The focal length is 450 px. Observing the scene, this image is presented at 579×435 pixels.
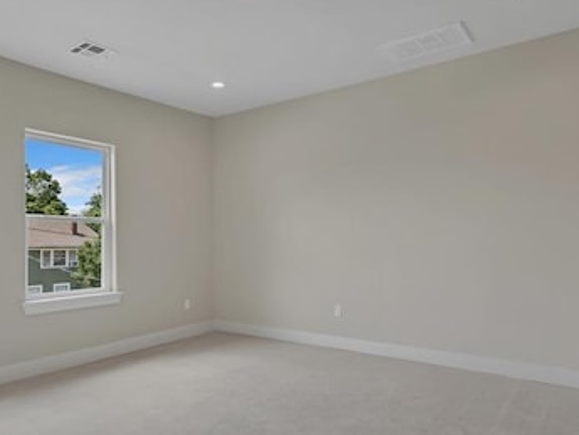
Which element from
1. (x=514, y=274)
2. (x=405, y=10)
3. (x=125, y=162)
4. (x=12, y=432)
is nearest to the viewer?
(x=12, y=432)

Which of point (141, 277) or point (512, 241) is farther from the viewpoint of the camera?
point (141, 277)

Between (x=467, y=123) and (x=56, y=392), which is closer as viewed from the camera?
(x=56, y=392)

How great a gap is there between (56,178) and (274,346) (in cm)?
282

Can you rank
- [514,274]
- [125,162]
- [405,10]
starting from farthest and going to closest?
[125,162]
[514,274]
[405,10]

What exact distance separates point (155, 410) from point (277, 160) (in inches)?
123

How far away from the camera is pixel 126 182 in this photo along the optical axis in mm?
4748

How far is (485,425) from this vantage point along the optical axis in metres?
2.94

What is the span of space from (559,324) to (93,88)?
467 cm

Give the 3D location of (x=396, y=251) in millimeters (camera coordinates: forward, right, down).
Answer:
(4526, 1026, 332)

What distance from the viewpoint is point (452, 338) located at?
4.21 meters

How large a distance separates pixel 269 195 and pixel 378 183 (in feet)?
4.43

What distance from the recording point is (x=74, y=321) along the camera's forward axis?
4.14 m

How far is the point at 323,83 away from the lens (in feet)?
15.6

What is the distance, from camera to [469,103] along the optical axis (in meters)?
4.17

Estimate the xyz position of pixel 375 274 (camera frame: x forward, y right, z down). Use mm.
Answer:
(4647, 840, 579)

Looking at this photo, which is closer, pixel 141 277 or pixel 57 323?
pixel 57 323

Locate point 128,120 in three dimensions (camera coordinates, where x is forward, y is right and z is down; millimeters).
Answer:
(4781, -1756, -1048)

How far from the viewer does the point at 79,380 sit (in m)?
3.66

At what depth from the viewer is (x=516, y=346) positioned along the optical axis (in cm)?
391

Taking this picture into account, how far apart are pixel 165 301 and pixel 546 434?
3767 mm

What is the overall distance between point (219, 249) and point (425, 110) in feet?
9.67

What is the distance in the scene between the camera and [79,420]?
2851mm
